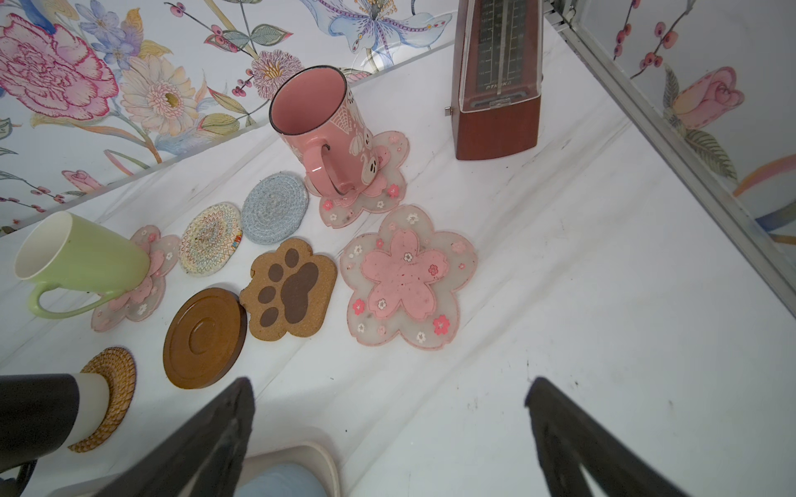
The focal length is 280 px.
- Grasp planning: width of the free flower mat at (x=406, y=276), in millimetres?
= 144
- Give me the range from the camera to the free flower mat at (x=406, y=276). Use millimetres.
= 305
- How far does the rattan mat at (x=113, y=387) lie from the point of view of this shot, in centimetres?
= 34.4
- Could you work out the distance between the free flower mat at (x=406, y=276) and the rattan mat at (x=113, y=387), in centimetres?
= 38.7
